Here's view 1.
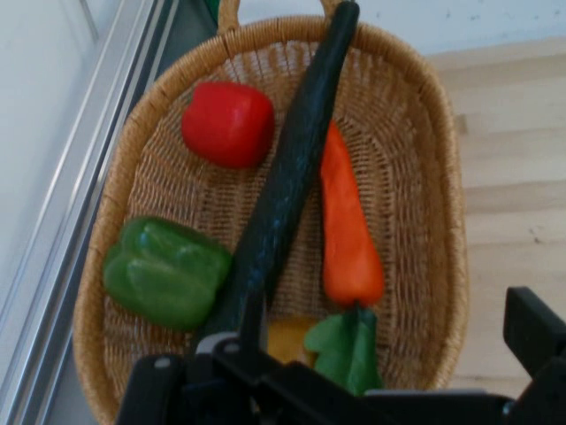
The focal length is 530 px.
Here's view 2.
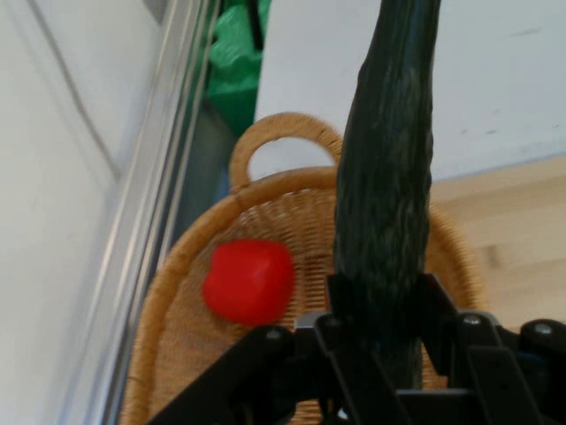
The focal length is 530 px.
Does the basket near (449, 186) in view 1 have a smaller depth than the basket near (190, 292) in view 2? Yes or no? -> yes
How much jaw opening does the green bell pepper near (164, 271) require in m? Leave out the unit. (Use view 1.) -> 0.08
